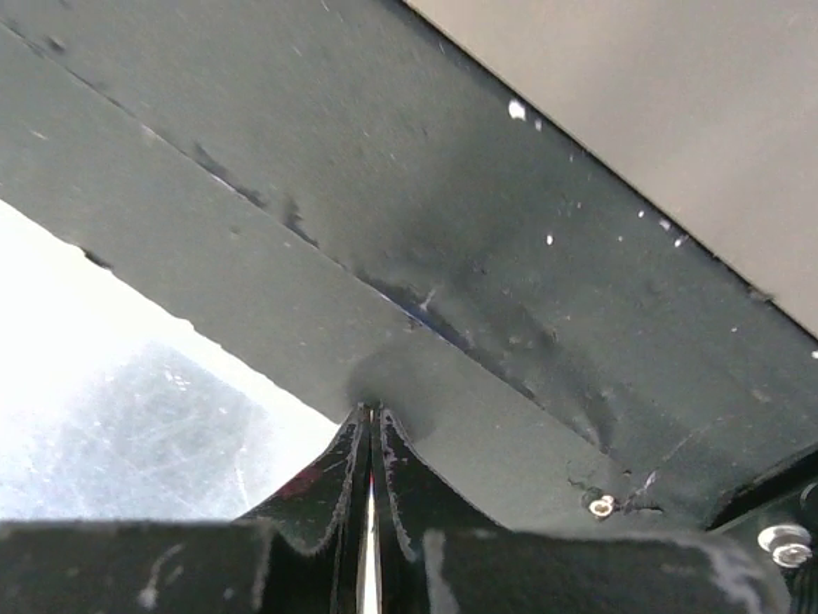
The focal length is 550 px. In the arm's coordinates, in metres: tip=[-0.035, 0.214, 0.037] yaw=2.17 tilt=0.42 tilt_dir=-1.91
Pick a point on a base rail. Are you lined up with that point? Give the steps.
Base rail: at (498, 280)
Where the gripper would land: (394, 366)
Error right in the picture ≈ 0.027 m
Error up in the picture ≈ 0.031 m
Picture right, in the arm's axes = (cos(yaw), sin(yaw)) = (cos(2.17), sin(2.17)) = (-0.564, 0.826)
Picture up, in the arm's axes = (-sin(yaw), cos(yaw)) = (-0.826, -0.564)
Move = error right × picture right + error up × picture up = 0.027 × (-0.564, 0.826) + 0.031 × (-0.826, -0.564) = (-0.041, 0.005) m
New position = tip + move = (-0.035, 0.214) + (-0.041, 0.005) = (-0.076, 0.219) m
Length of the move = √((-0.041)² + 0.005²) = 0.041 m
Lined up (within 0.02 m)? 0.041 ≥ 0.02, so no
